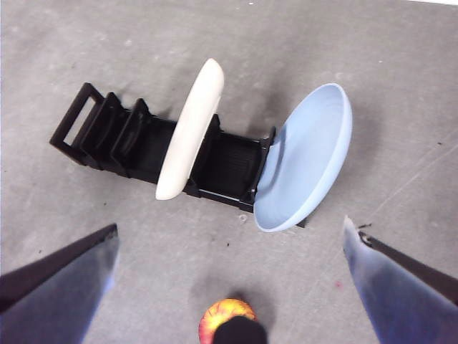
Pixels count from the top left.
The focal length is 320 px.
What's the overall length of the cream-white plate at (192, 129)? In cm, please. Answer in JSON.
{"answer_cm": 17.7}
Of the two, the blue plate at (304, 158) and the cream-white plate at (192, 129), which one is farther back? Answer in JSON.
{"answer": "blue plate"}
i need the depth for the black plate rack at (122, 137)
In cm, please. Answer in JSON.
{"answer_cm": 50.9}
